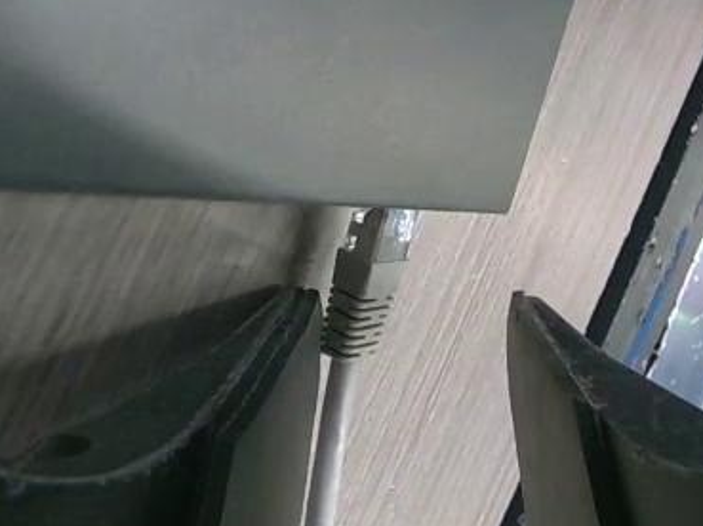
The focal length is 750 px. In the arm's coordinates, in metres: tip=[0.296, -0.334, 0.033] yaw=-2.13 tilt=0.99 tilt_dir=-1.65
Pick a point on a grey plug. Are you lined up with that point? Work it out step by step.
Grey plug: pixel (359, 290)
Spot straight below the gripper: (390, 295)
Gap right in the picture ≈ -0.008 m
Gap up in the picture ≈ 0.006 m
Picture right, in the arm's axes = (cos(yaw), sin(yaw)) = (cos(-2.13), sin(-2.13)) = (-0.531, -0.848)
Picture up, in the arm's axes = (-sin(yaw), cos(yaw)) = (0.848, -0.531)
Move = gap right * picture right + gap up * picture up = -0.008 * (-0.531, -0.848) + 0.006 * (0.848, -0.531) = (0.009, 0.004) m
Target = tip + move = (0.296, -0.334) + (0.009, 0.004) = (0.305, -0.330) m
Distance to move = sqrt(0.009^2 + 0.004^2) = 0.010 m
Lined up (within 0.02 m)? 0.010 < 0.02, so yes
